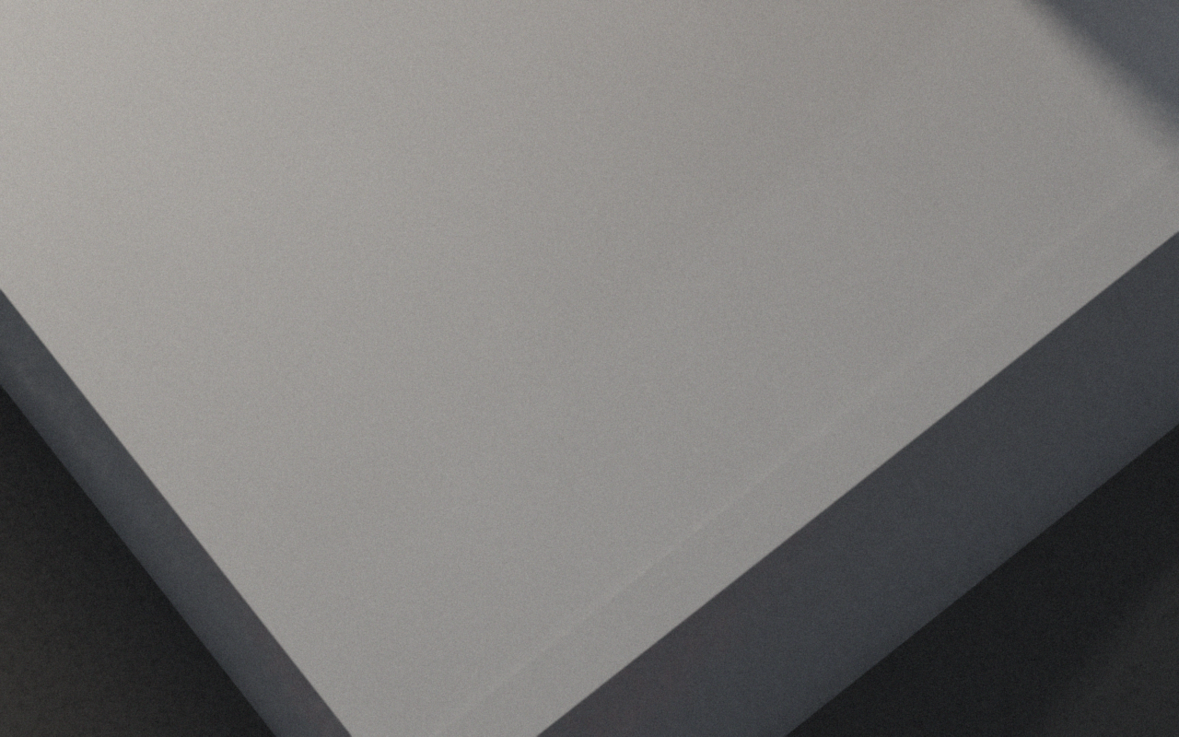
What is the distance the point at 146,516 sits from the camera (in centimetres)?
73.7

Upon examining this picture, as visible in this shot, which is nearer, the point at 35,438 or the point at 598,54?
the point at 598,54

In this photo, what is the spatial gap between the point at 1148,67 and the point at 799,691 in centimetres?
24.3

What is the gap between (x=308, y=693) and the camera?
2.158 ft

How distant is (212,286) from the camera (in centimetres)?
64.0

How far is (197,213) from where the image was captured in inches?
25.27

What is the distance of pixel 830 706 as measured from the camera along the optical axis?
0.935 meters

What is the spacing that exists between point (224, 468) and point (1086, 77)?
0.427 feet

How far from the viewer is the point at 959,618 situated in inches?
36.94

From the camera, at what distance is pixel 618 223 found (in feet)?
2.106

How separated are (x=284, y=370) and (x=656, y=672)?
71 millimetres

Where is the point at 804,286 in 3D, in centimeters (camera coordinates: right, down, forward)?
(2.9, -1.1, 64.0)

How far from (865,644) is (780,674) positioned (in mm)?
72

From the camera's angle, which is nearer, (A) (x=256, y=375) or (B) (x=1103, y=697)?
(A) (x=256, y=375)

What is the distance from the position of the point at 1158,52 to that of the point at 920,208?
4.0 centimetres

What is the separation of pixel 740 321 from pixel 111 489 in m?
0.188

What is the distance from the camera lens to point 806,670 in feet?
2.738

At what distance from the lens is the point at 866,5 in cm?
64.8

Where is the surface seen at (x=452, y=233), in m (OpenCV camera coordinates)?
(-0.019, -0.018, 0.641)

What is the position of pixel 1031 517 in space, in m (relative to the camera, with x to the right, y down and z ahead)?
(0.084, 0.028, 0.890)

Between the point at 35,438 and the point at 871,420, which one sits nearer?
the point at 871,420
